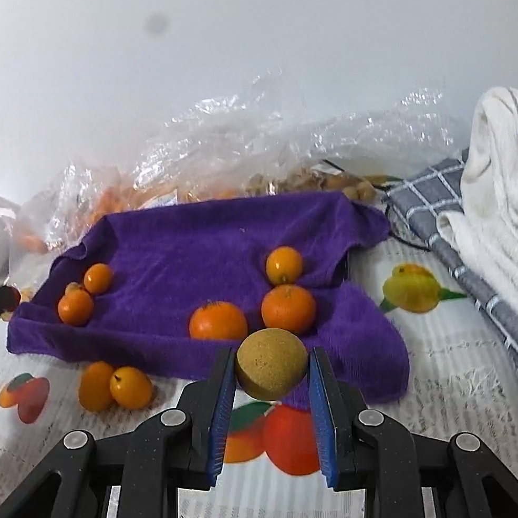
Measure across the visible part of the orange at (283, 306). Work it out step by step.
Actual size: about 4.0 cm
Endpoints: (262, 301), (315, 314)
Size in pixels = sqrt((315 - 262)^2 + (314 - 301)^2) = 55 px
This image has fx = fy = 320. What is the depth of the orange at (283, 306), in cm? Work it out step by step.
Depth = focal length * actual size / size in pixels = 320 * 4.0 / 55 = 23.3 cm
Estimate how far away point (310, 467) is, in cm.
16.6
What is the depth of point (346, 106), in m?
0.400
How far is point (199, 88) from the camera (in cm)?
40.7
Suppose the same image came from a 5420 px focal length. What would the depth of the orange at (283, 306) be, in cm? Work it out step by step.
Depth = focal length * actual size / size in pixels = 5420 * 4.0 / 55 = 394.2 cm
